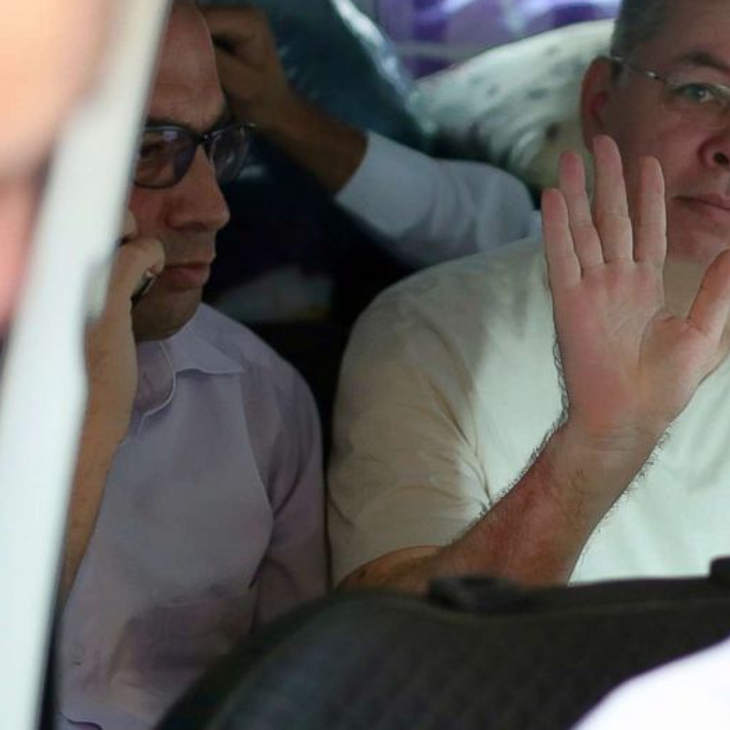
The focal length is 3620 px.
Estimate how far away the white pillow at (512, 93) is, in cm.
227.8
